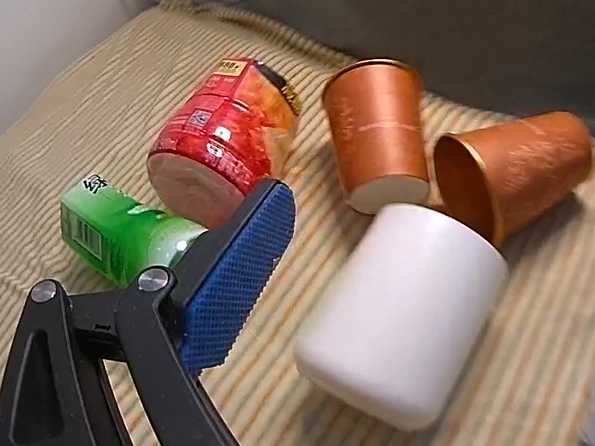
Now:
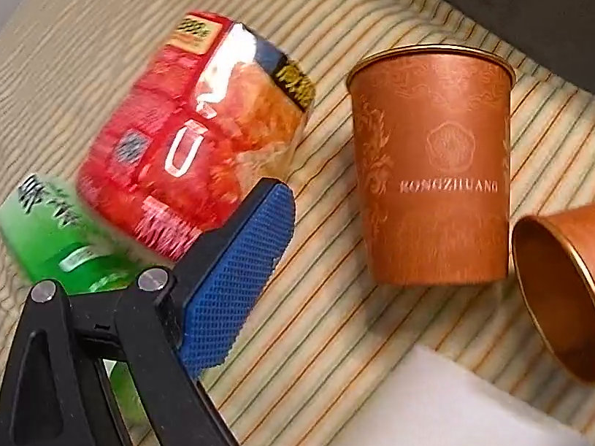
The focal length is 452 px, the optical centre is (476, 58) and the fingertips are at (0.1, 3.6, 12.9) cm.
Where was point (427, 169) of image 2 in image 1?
[377, 119]
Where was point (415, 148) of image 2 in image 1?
[368, 110]
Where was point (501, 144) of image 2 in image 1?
[418, 115]
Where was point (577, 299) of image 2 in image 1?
[476, 192]
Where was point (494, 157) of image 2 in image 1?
[415, 116]
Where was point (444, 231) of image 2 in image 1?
[391, 149]
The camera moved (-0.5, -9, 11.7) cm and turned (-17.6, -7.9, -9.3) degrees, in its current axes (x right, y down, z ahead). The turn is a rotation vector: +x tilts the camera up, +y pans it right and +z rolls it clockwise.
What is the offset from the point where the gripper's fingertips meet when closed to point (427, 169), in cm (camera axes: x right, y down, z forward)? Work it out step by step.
Same point in image 1: (377, 119)
Lens distortion: small
With the camera's turn undone = (377, 119) rotated by (17.6, 7.9, 9.3) degrees = (443, -32)
Disparity in y = -32 - 169 = -201 px
Pixels from centre = -32 - 58 = -90 px
Depth = (focal length * move down - pixels from centre * move ahead) / disparity = (452 * (-9) - (-90) * 11.7) / (-201) = (-4068 - (-1053)) / (-201) = -3015 / (-201) = 15.0 cm
Right of the camera = (x - centre x) * depth / focal length = (427 - 476) * 15.0 / 452 = -1.6 cm
Down from the camera = (y - centre y) * depth / focal length = (169 - 58) * 15.0 / 452 = 3.7 cm
From the fingertips = (right, down, depth) - fingertips = (-1.6, 3.7, 15.0) - (0.1, 3.6, 12.9) = (-1.7, 0.1, 2.1) cm
Is that point where the fingertips would close? no
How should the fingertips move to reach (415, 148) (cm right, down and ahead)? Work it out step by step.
Same point in image 1: (368, 110)
Lens distortion: small
With the camera's turn undone = (368, 110) rotated by (17.6, 7.9, 9.3) degrees = (436, -43)
Disparity in y = -43 - 148 = -191 px
Pixels from centre = -43 - 58 = -101 px
Depth = (focal length * move down - pixels from centre * move ahead) / disparity = (452 * (-9) - (-101) * 11.7) / (-191) = (-4068 - (-1181.7)) / (-191) = -2886.3 / (-191) = 15.1 cm
Right of the camera = (x - centre x) * depth / focal length = (415 - 476) * 15.1 / 452 = -2.0 cm
Down from the camera = (y - centre y) * depth / focal length = (148 - 58) * 15.1 / 452 = 3.0 cm
From the fingertips = (right, down, depth) - fingertips = (-2.0, 3.0, 15.1) - (0.1, 3.6, 12.9) = (-2.1, -0.6, 2.2) cm
Is that point where the fingertips would close? no
